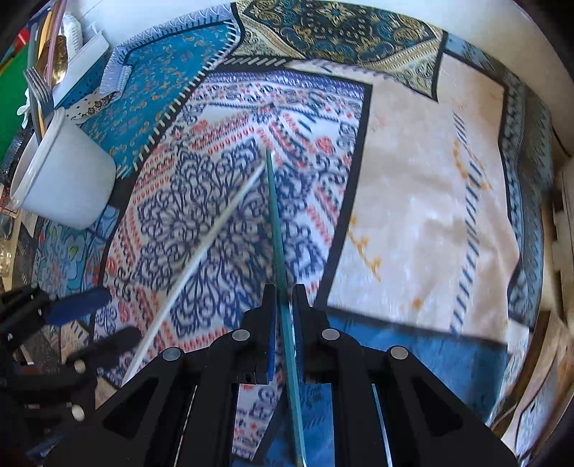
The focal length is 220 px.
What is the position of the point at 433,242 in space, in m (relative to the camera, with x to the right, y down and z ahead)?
(0.103, 0.003, 0.124)

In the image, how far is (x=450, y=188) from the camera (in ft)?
0.427

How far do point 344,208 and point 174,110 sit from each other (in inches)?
7.37

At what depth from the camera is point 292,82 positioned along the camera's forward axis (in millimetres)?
169

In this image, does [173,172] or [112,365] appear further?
[173,172]

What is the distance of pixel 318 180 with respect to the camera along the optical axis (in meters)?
0.140

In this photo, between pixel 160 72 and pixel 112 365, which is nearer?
pixel 112 365

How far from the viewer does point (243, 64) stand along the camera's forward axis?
185 millimetres

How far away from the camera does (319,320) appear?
8.8cm

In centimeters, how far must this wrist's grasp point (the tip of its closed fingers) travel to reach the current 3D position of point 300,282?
1.5

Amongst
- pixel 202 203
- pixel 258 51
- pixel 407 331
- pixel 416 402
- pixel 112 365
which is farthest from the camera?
pixel 258 51

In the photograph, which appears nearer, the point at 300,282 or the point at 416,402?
the point at 416,402

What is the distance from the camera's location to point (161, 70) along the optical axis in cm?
20.7

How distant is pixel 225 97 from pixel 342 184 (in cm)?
13.5

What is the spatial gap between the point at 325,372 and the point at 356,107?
0.611ft

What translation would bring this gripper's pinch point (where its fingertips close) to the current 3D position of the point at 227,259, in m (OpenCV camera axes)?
(-0.034, -0.023, 0.006)

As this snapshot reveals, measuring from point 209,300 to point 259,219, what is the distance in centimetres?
6.0

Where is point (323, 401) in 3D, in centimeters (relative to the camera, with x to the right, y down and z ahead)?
(2.7, 10.2, 10.9)

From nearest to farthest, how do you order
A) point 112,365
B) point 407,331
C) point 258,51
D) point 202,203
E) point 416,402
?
point 416,402 < point 112,365 < point 407,331 < point 202,203 < point 258,51

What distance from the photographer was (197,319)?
12.8cm

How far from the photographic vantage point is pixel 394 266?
0.123 m

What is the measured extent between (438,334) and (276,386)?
11.1cm

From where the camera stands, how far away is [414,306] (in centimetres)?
11.7

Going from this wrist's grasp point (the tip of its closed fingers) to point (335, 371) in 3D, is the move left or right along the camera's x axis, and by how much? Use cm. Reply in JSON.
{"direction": "right", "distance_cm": 1.7}

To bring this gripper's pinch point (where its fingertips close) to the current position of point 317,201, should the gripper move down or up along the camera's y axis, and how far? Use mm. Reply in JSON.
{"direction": "up", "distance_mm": 59}

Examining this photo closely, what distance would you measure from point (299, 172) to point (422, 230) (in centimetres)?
9.2

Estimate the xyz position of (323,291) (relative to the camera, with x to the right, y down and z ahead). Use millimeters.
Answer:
(25, 31, 125)
